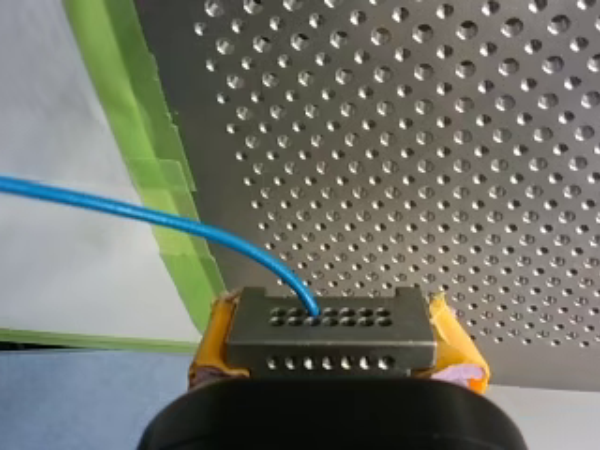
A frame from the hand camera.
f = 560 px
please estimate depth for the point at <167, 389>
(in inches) 23.3 in
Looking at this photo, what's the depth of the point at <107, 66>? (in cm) 31.9 cm
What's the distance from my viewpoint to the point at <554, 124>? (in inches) 11.4 in
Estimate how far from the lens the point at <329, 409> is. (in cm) 7.9 cm
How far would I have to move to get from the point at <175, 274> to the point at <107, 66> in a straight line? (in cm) 18.1 cm
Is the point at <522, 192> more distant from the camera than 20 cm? yes
